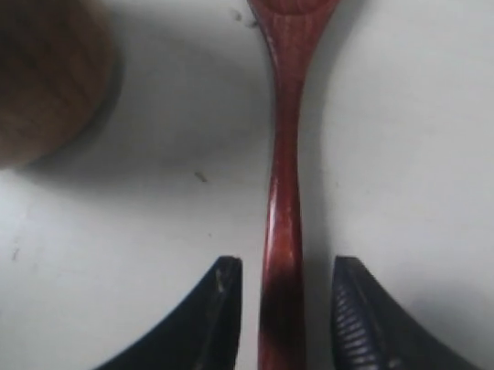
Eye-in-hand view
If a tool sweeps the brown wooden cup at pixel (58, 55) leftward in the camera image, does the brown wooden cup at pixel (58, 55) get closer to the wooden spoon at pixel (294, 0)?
No.
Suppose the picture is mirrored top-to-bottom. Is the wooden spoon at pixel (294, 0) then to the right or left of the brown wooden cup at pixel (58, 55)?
Right.
